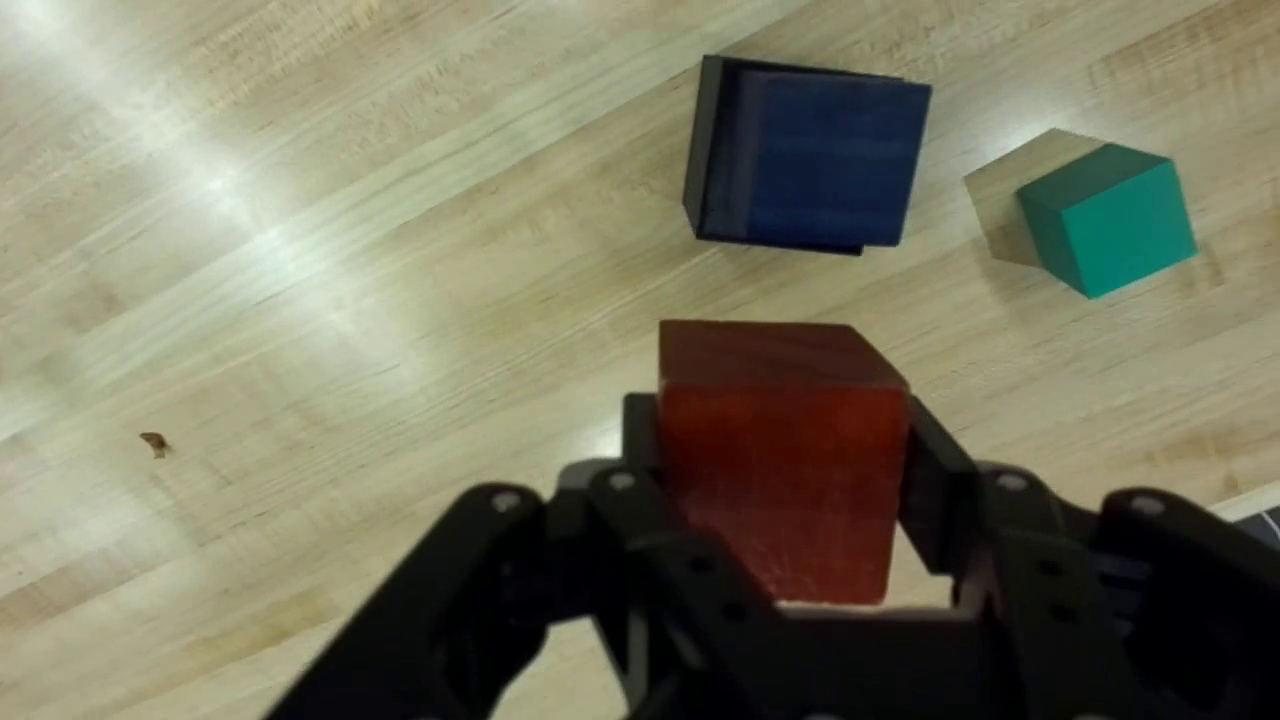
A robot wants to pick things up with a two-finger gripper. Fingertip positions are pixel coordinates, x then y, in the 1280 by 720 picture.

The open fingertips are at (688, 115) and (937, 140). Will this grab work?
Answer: Yes

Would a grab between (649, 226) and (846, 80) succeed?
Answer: No

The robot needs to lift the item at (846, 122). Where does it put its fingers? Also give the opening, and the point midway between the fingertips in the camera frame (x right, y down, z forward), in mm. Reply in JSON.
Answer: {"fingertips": [[808, 274], [832, 19]], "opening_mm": 85, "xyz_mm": [62, -71, 253]}

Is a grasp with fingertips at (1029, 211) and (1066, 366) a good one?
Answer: No

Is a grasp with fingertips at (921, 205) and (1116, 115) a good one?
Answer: No

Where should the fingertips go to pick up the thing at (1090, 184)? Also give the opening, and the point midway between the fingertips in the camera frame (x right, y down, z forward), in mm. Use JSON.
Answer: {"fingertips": [[996, 269], [1189, 169]], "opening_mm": 89, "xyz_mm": [203, -63, 332]}

